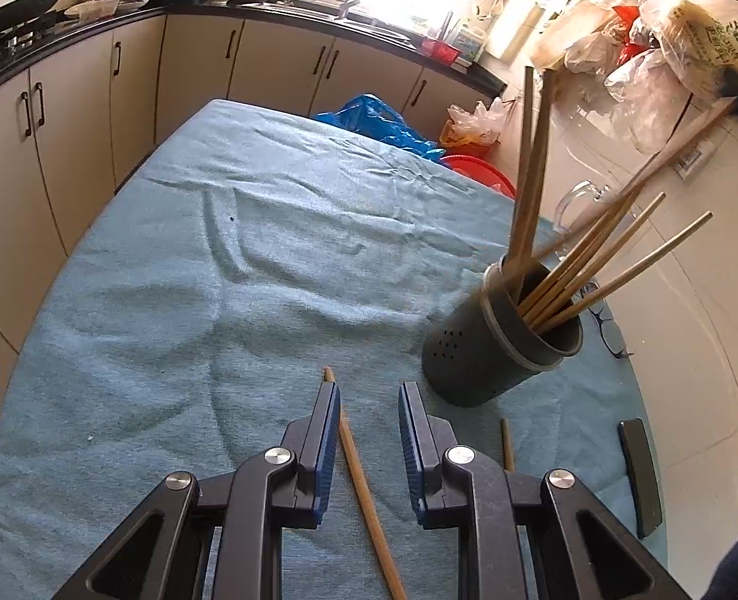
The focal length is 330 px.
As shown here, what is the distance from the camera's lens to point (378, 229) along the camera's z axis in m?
0.34

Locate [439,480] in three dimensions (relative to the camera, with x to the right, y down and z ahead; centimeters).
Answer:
(1.8, 4.5, 7.3)

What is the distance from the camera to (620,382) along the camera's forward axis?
14.30 inches

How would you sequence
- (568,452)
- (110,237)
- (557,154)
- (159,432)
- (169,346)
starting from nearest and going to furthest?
(159,432)
(169,346)
(110,237)
(568,452)
(557,154)

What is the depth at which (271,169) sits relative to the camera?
33.2 cm

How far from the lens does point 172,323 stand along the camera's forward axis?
0.19m

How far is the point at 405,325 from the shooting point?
270 mm

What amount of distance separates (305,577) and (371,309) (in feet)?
0.66

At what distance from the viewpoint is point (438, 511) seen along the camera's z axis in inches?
2.55

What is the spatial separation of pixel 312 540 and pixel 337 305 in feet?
0.56

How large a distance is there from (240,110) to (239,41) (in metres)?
0.97

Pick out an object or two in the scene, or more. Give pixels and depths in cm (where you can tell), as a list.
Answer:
- dark grey holder [497, 349]: 19.1 cm
- blue cloth [244, 249]: 25.4 cm
- loose chopstick [368, 497]: 17.4 cm
- glass mug [575, 206]
- counter [78, 32]

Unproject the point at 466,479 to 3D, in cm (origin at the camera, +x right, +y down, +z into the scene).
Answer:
(2.4, 4.3, 6.9)

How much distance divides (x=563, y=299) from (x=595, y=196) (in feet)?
1.17

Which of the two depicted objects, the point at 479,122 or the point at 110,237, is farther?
the point at 479,122

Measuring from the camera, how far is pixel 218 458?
0.16 m

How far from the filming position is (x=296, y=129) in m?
0.41

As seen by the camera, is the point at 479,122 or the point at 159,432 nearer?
the point at 159,432
